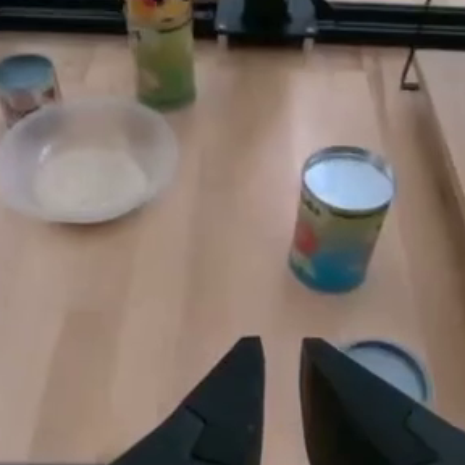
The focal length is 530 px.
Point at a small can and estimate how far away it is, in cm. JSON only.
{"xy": [347, 175], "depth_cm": 37.5}
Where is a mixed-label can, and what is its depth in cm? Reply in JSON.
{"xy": [25, 78], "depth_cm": 50.4}
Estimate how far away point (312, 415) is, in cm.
9.2
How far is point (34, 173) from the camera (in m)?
0.484
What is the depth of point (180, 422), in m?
0.068
